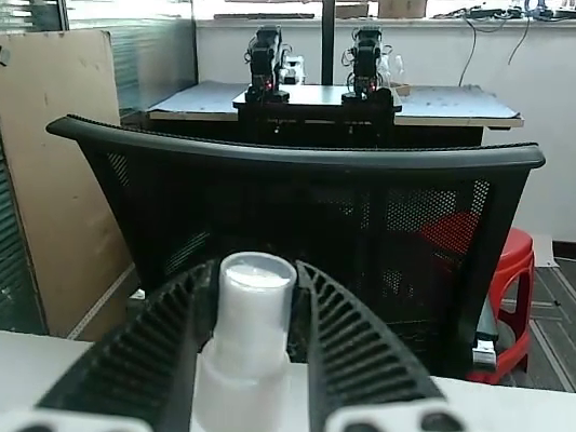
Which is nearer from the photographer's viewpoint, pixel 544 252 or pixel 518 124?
pixel 518 124

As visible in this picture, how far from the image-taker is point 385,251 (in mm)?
555

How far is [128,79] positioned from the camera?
54.56 inches

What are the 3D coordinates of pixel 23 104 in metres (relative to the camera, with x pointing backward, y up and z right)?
(-0.861, 0.201, -0.476)

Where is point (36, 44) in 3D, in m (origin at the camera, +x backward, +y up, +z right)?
(-0.896, 0.322, -0.473)

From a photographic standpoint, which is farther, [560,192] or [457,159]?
[560,192]

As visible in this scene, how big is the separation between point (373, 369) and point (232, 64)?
6.596 feet

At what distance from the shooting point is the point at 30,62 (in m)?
0.882

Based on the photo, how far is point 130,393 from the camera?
0.277ft

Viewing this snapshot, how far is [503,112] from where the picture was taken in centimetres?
146.3

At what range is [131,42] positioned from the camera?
4.549 ft

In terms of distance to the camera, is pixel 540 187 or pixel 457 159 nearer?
pixel 457 159

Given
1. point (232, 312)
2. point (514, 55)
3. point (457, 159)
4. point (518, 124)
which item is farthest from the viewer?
point (514, 55)

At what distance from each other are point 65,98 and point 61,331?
470mm

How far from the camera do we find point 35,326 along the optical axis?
94.1 centimetres

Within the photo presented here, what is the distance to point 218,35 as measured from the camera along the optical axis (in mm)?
1939

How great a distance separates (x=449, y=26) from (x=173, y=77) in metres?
1.022

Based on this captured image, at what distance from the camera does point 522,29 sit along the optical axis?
178.2cm

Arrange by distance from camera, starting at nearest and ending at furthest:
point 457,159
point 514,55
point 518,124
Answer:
point 457,159, point 518,124, point 514,55

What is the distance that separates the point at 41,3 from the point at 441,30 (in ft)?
4.544

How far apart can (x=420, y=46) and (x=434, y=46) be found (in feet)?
0.165

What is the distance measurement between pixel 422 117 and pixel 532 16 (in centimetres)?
71.9

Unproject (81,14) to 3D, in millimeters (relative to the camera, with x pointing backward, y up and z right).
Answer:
(-1127, 476, -487)
